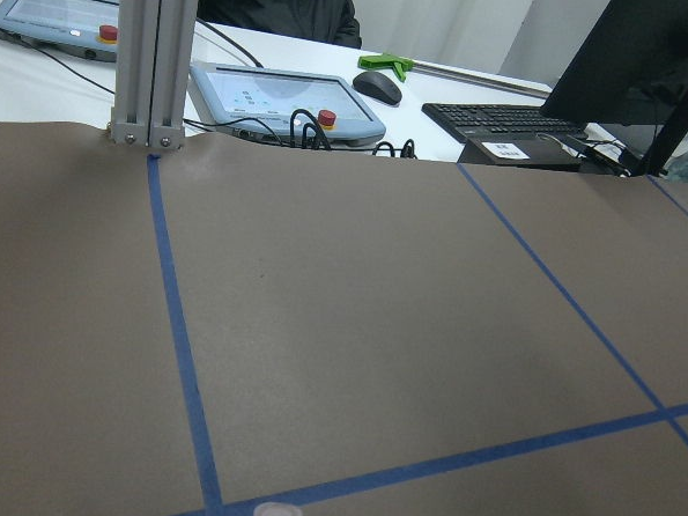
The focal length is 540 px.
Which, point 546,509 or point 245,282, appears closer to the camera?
point 546,509

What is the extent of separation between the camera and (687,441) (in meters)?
0.45

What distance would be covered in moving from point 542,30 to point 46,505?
2.33m

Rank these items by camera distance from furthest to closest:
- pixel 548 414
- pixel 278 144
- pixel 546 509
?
pixel 278 144 → pixel 548 414 → pixel 546 509

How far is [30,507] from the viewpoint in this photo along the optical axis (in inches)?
10.65

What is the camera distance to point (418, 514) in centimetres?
33.0

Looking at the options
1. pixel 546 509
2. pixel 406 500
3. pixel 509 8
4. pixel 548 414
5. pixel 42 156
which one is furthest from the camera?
pixel 509 8

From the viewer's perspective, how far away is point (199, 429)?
33.0 centimetres

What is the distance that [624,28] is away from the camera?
2.732 feet

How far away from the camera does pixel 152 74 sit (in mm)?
491

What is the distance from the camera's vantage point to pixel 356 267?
0.50 m

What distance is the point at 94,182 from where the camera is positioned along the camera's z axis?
47.7cm

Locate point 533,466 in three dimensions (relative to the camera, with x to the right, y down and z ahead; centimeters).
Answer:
(13.6, 14.9, 38.2)

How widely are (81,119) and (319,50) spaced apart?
64.1 cm

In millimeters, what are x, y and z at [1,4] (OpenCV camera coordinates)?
(-560, -415, 875)

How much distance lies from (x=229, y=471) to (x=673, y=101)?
1.10m

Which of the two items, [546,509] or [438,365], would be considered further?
[438,365]

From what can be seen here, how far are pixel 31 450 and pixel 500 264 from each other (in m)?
0.45

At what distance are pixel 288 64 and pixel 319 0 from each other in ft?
1.53

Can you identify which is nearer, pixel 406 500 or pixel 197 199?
pixel 406 500

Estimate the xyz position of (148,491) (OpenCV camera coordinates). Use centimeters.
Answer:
(-10.7, 12.8, 29.3)

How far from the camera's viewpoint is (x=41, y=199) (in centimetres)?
44.2

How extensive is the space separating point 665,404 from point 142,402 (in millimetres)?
440
